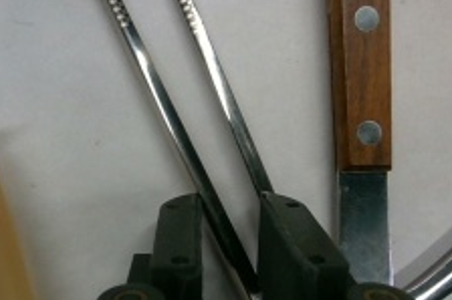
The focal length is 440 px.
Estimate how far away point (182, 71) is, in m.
0.110
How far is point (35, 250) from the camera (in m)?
0.105
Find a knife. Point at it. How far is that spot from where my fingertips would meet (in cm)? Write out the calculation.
Where the fingertips would meet: at (230, 229), depth ≈ 11.4 cm
Knife: at (358, 184), depth ≈ 11.3 cm
Ahead = object depth - fingertip depth = 11.3 - 11.4 = -0.1 cm
Right of the fingertips ≈ 3.3 cm
Down from the fingertips ≈ -1.2 cm
Total distance = √(ahead² + right² + down²) = √((-0.1)² + 3.3² + (-1.2)²) = 3.5 cm
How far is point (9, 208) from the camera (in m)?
0.104
